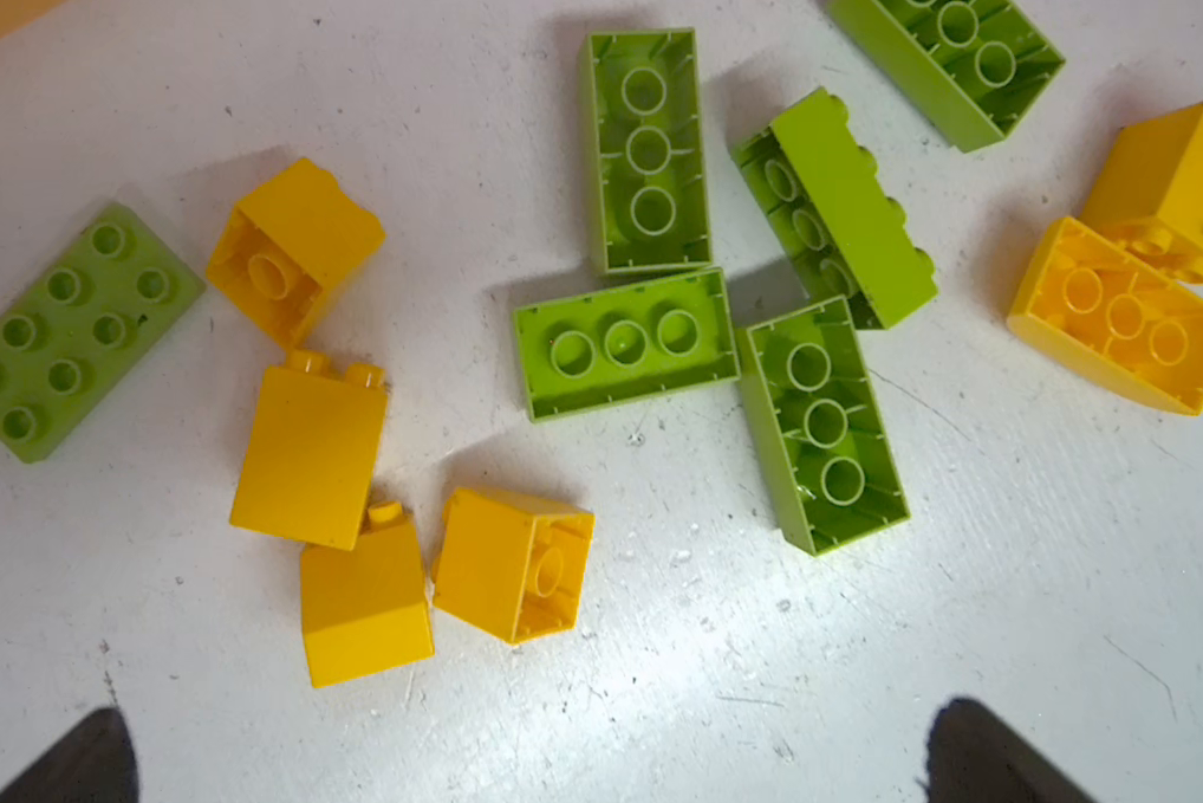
[request] In image coordinates, must the yellow brick seen at 511,565 move up or down to reach the green lego seen at 929,13?
[reply] Up
[request] Keeping the yellow brick seen at 511,565 where it is, which way must the green lego seen at 929,13 be moved to reach it, right or left?
[reply] Left
[request] From this view, does the yellow brick seen at 511,565 appear wider than 9.8 cm? True or false?
[reply] False
